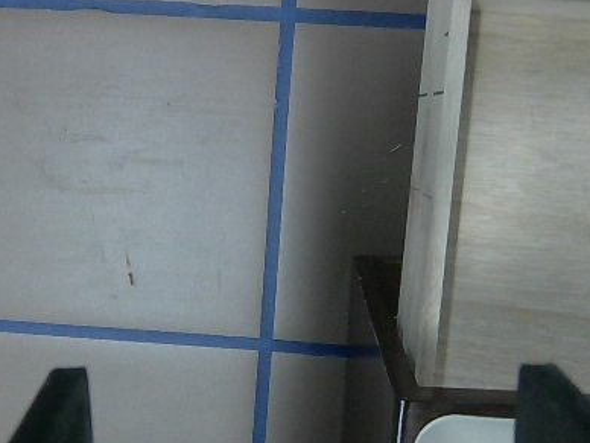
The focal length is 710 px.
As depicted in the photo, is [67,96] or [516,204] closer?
[516,204]

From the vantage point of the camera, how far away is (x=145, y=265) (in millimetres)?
516

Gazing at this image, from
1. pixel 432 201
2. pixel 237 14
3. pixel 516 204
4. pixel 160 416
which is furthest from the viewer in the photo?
pixel 160 416

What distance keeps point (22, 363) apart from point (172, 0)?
0.293m

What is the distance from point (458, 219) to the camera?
1.241ft

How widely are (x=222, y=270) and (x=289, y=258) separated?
5.0 centimetres

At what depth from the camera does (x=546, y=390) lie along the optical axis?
133mm

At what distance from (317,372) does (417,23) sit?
259 millimetres

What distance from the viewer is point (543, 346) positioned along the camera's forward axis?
38.9 cm

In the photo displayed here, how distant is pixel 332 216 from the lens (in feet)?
1.664

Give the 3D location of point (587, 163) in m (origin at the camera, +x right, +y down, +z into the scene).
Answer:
(0.150, -0.030, 0.375)

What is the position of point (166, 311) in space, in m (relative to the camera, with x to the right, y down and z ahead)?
(-0.095, 0.066, 0.524)

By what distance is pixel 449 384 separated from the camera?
1.285 feet

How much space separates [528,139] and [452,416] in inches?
5.99

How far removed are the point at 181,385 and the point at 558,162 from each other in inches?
12.45

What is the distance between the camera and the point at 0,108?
0.489m

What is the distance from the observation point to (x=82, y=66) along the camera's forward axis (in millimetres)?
481

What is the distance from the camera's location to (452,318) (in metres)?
0.386

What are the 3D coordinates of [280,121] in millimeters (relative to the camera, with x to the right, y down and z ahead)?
(-10, -70, 490)

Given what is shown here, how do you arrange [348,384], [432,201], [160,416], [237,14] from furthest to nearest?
1. [160,416]
2. [348,384]
3. [237,14]
4. [432,201]

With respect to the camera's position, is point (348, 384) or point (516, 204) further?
point (348, 384)

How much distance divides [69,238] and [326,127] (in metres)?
0.202
